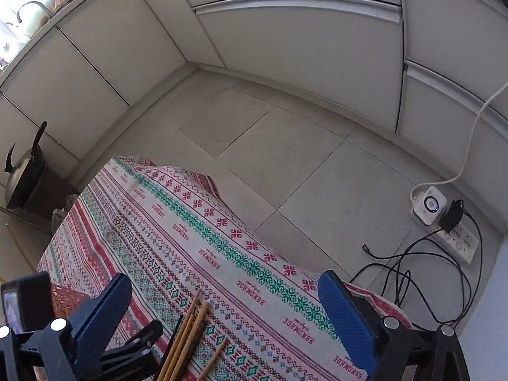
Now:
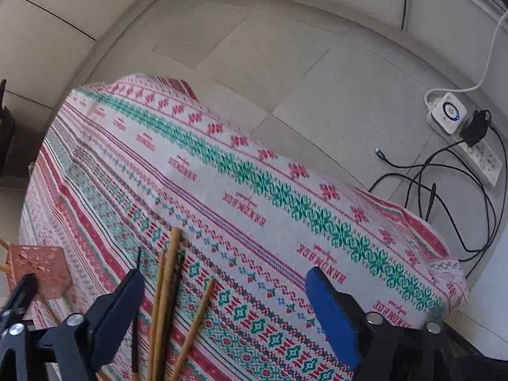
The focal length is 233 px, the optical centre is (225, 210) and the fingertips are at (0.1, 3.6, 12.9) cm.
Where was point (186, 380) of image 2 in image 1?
out of view
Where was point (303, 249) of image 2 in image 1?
[287, 321]
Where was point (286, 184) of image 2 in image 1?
[280, 279]
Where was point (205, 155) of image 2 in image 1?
[227, 253]
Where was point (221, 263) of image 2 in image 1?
[231, 327]
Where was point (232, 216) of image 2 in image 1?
[242, 296]
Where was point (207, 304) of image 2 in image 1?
[218, 355]
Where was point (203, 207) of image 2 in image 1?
[222, 288]
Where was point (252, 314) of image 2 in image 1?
[249, 362]
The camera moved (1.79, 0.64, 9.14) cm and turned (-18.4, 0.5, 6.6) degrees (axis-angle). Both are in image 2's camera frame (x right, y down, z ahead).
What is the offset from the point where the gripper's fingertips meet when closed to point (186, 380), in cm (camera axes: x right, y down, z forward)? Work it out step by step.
Same point in image 1: out of view, so can't triangulate
Depth by eye ≈ 18.5 cm
Right of the camera ≈ -3.9 cm
Down from the camera ≈ 17.0 cm
Offset = (right, down, depth) - fingertips = (-3.9, 17.0, 18.5) - (0.1, 3.6, 12.9) = (-4.0, 13.4, 5.6) cm
Between the fingers? no
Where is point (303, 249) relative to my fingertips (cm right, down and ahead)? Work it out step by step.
Same point in image 1: (287, 321)
Lens distortion: too large to triangulate
Depth by eye ≈ 15.6 cm
Right of the camera ≈ 5.5 cm
Down from the camera ≈ 2.7 cm
Offset = (right, down, depth) - fingertips = (5.5, 2.7, 15.6) - (0.1, 3.6, 12.9) = (5.4, -0.9, 2.7) cm
Between the fingers? no
